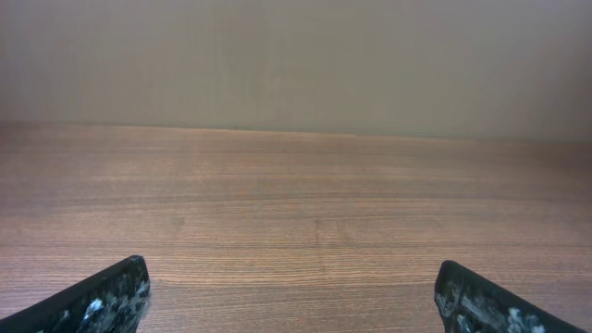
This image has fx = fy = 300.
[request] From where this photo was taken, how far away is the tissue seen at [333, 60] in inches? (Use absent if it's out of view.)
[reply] absent
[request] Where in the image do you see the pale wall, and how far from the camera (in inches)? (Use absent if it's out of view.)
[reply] [296, 55], 22.4 inches
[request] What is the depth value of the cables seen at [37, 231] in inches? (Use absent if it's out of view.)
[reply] absent
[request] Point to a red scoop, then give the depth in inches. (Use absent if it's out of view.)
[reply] absent
